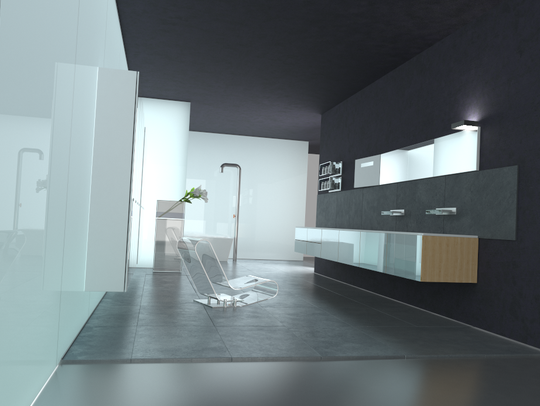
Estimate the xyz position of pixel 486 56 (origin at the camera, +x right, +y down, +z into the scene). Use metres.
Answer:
(2.60, -1.75, 6.18)

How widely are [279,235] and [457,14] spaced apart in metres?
10.5

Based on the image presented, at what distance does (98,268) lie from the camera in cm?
515

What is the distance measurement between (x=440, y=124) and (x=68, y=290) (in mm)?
5244

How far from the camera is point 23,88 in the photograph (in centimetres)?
248

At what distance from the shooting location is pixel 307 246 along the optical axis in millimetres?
10445

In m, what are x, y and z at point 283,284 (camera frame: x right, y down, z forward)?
(0.25, 1.51, 9.65)

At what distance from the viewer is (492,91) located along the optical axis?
6029 mm

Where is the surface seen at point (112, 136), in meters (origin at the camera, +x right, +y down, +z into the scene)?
(-1.57, -0.66, 5.21)

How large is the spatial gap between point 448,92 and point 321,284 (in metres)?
4.43

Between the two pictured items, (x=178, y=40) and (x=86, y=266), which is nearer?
(x=86, y=266)

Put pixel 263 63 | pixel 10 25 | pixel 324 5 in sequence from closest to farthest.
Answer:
pixel 10 25 < pixel 324 5 < pixel 263 63

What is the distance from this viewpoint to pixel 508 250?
5.58 meters

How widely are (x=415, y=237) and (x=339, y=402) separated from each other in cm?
319

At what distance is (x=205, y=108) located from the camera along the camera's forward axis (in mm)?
12516

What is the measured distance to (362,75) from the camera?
29.9 feet

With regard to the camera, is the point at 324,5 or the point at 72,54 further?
the point at 324,5

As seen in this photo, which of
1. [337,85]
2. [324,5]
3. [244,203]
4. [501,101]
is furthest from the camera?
[244,203]

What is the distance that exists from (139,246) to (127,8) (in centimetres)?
403

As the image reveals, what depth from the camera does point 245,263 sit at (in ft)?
47.1

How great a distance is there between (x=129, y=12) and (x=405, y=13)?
11.7 ft

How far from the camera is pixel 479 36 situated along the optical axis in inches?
250

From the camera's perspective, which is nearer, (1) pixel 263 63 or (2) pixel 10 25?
(2) pixel 10 25
